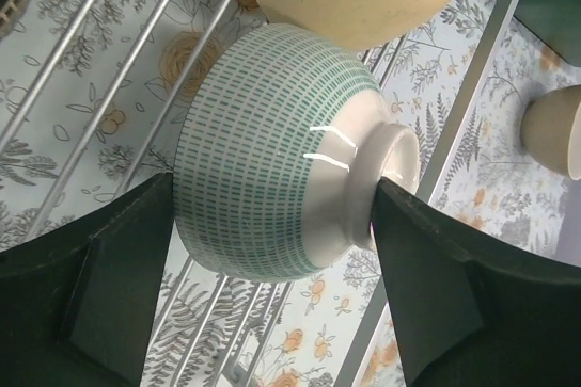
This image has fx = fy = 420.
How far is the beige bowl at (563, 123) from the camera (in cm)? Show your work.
Real size: about 9.8 cm
Opposite edges: (551, 169), (572, 87)
Apparent size = sqrt((572 - 551)^2 + (169 - 87)^2) = 85 px
Depth = focal length * real size / apparent size = 420 * 9.8 / 85 = 48.4 cm
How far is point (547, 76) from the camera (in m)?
0.542
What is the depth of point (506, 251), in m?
0.083
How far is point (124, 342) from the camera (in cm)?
10.0
